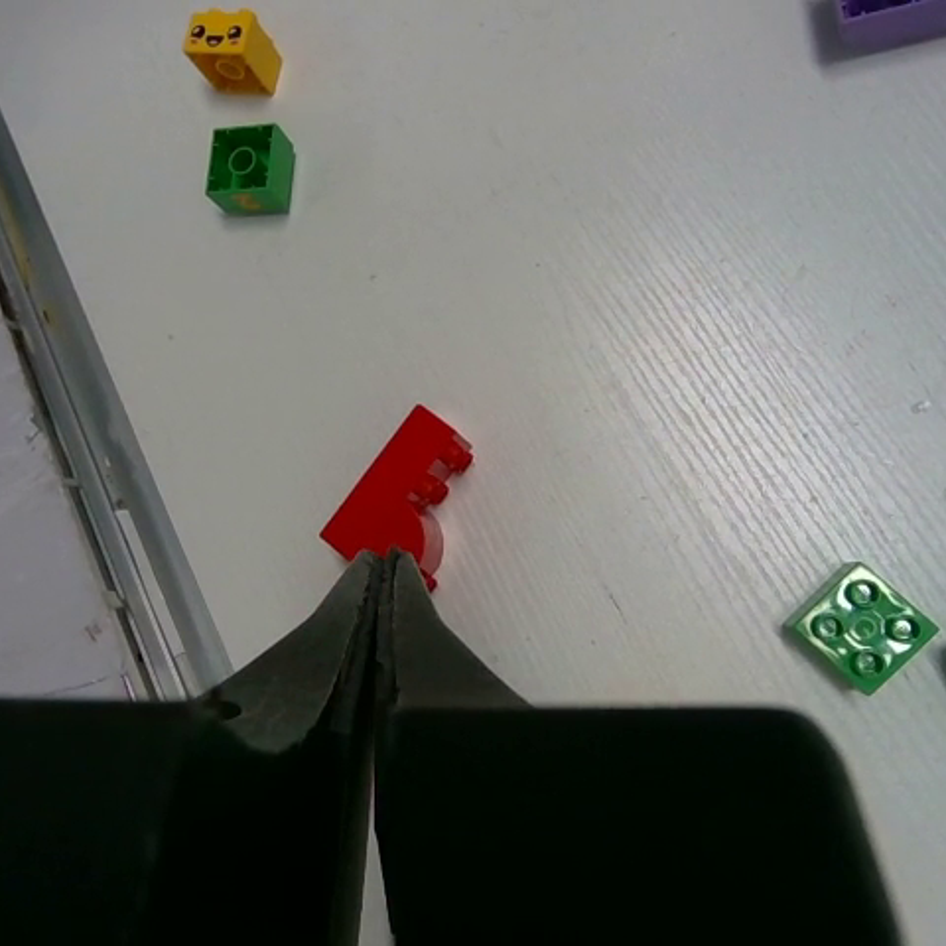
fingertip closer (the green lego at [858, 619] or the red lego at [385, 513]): The red lego.
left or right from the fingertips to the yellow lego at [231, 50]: Left.
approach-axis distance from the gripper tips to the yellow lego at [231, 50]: 282mm.
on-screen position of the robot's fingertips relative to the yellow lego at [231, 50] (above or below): Below.
